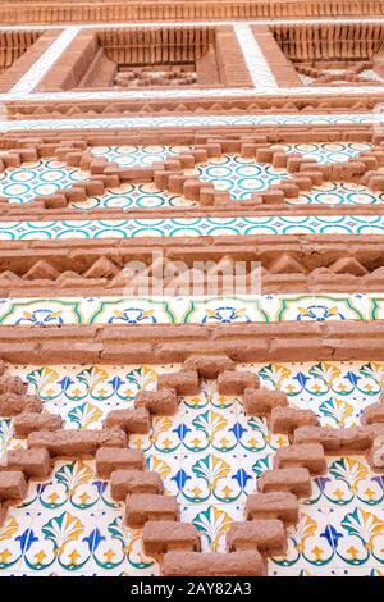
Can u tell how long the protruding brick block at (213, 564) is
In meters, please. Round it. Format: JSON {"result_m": 0.28}
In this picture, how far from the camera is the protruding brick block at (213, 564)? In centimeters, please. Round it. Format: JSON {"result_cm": 264}
